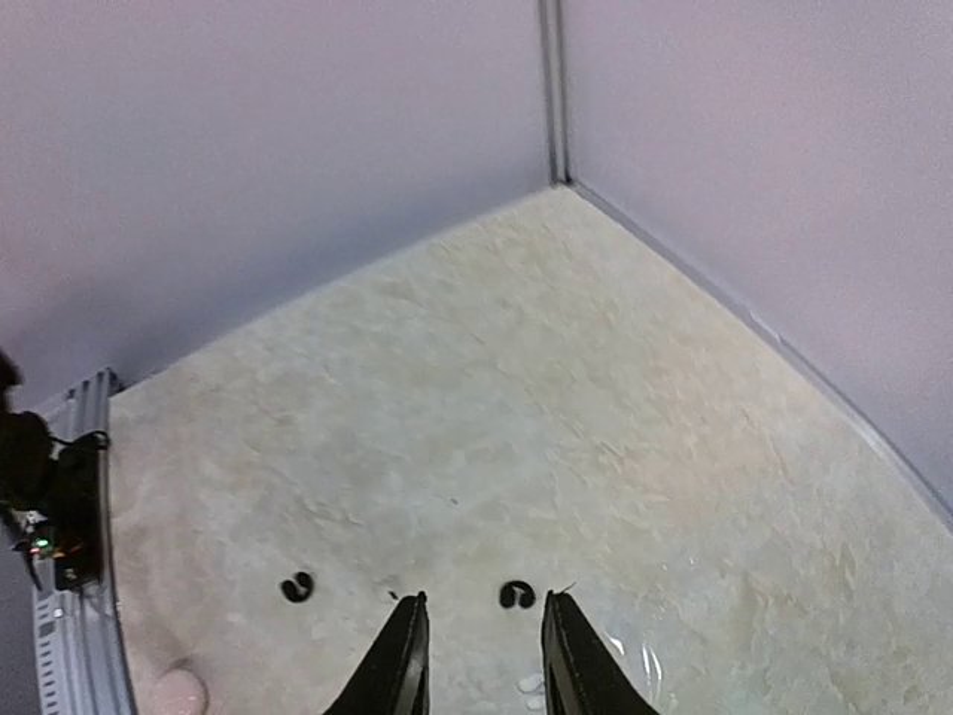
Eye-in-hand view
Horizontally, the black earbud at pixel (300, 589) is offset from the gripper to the left.
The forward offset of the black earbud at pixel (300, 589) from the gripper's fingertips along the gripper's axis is one hundred ninety-four millimetres.
